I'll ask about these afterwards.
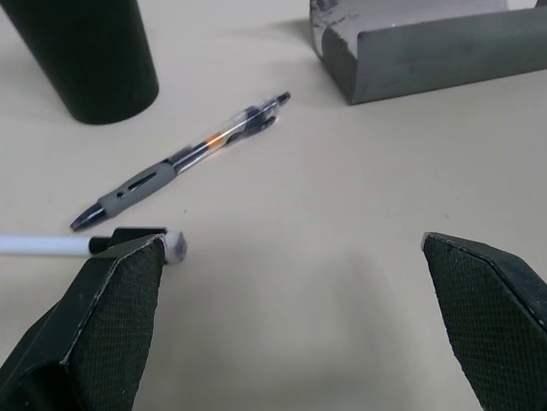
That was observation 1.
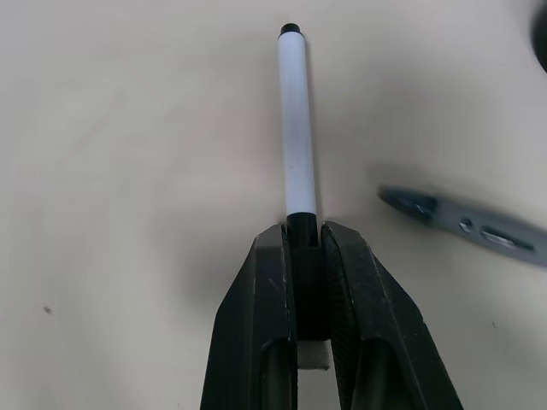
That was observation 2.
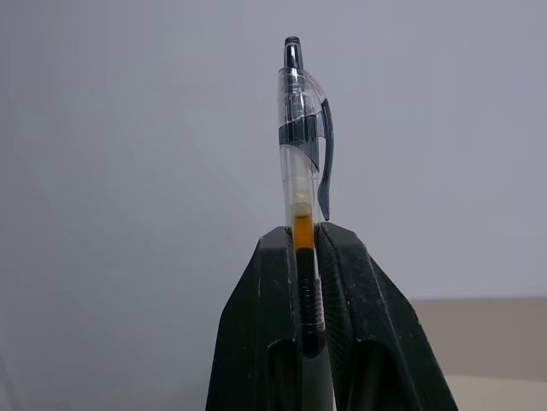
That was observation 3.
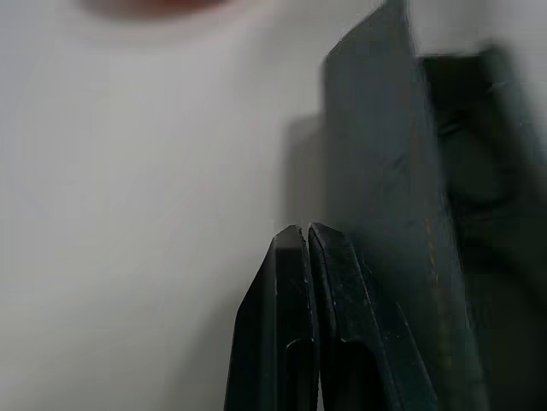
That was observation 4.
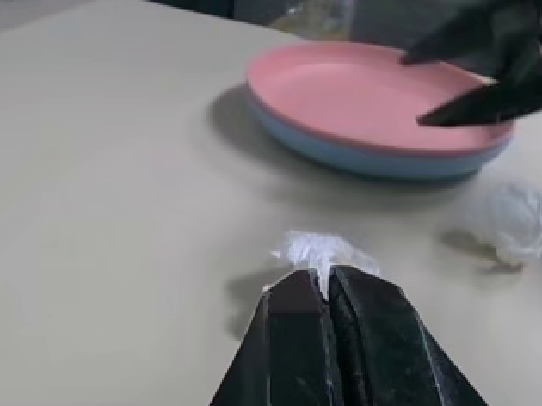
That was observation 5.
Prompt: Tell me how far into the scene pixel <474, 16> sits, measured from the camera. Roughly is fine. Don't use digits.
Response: three hundred eighty-seven millimetres

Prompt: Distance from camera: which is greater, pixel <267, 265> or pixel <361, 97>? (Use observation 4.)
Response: pixel <361, 97>

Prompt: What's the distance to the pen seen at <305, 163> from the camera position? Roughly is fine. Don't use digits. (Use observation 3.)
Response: one hundred three millimetres

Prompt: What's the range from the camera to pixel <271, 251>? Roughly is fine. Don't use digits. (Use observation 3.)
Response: seventy-eight millimetres

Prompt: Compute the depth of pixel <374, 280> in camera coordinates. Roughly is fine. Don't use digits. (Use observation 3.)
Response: seventy-one millimetres

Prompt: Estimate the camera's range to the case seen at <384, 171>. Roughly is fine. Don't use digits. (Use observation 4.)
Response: ninety-one millimetres

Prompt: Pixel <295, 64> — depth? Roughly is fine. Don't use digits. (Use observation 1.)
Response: two hundred eighty-four millimetres

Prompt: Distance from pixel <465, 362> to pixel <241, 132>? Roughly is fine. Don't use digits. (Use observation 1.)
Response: one hundred seventy-six millimetres

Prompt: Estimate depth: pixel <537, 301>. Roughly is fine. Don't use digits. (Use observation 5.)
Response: three hundred fifty-one millimetres

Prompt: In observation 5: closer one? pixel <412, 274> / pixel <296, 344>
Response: pixel <296, 344>

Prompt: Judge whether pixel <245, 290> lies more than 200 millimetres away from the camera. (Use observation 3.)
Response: no

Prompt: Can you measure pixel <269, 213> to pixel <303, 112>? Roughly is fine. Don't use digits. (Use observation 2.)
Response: thirty-four millimetres

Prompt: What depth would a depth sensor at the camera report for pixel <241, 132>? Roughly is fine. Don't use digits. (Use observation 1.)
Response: two hundred twenty-eight millimetres

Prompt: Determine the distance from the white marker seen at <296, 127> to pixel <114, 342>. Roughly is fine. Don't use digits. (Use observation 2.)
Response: eighty-nine millimetres

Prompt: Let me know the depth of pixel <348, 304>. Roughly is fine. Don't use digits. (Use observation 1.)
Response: one hundred fifty-one millimetres

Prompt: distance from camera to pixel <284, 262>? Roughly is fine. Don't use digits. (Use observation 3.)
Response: seventy-five millimetres

